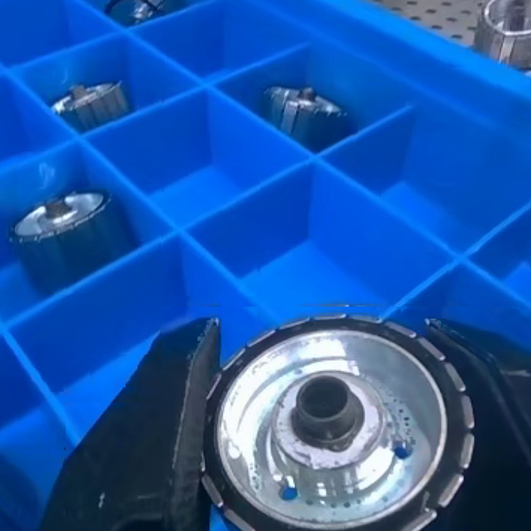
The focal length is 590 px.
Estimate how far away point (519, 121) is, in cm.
18.2
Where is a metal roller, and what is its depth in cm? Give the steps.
Pixel: (338, 436)
Opposite edges: (208, 417), (458, 497)
Span in pixels = sqrt((458 - 208)^2 + (497 - 417)^2) = 262 px
True span ≈ 3.5 cm
Depth = focal length * true span / span in pixels = 590 * 3.5 / 262 = 7.9 cm
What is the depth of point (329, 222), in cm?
19.4
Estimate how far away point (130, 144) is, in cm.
20.8
